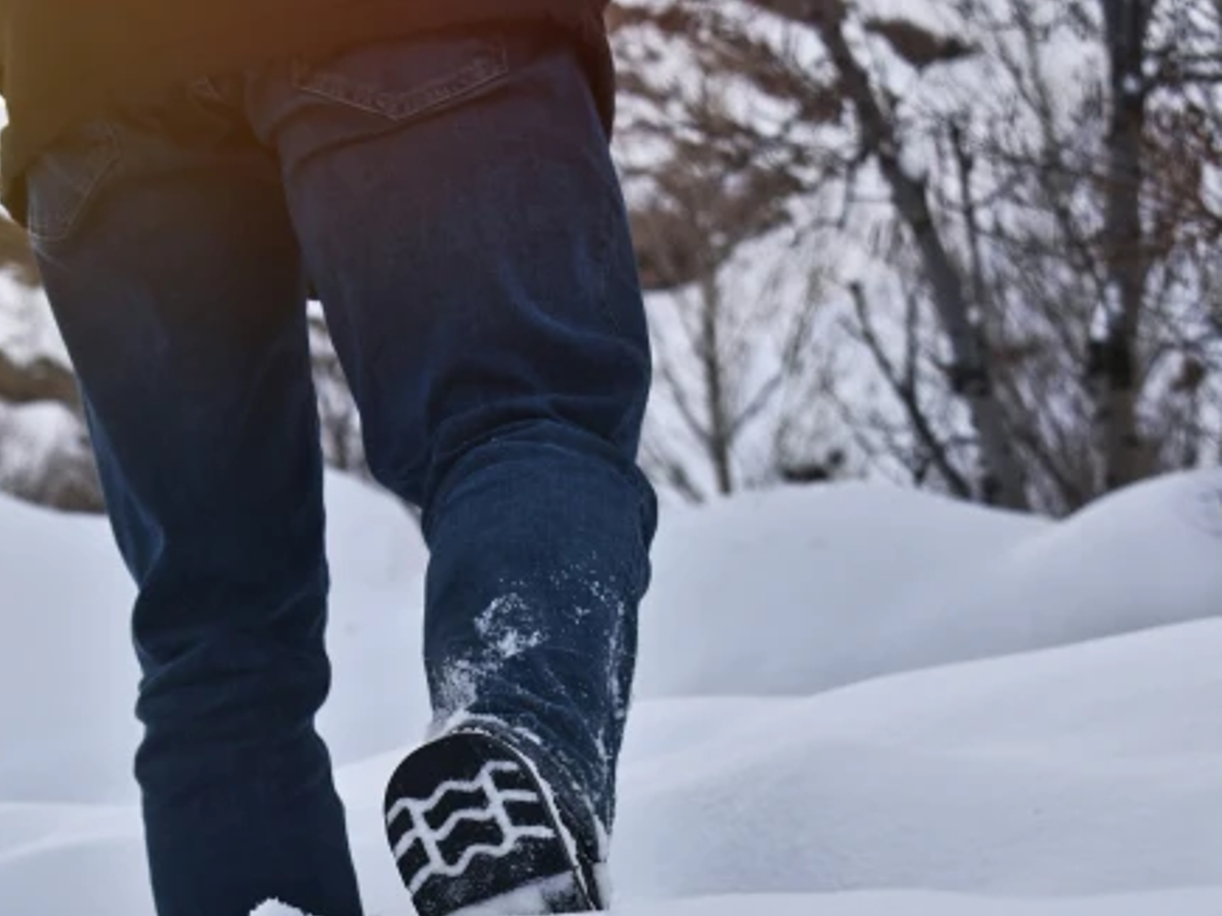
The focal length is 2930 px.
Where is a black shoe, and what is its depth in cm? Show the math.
Location: (484, 833)
Endpoints: (397, 771), (599, 908)
Size in the image = √((599 − 397)² + (908 − 771)²) = 244 px
Real size ≈ 17.3 cm
Distance = focal length × real size / size in the image = 2930 × 17.3 / 244 = 207.7 cm
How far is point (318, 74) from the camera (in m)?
2.380
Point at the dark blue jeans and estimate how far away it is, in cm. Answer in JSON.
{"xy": [436, 386], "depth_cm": 235.6}
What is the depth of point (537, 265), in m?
2.360
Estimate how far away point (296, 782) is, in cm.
264.0
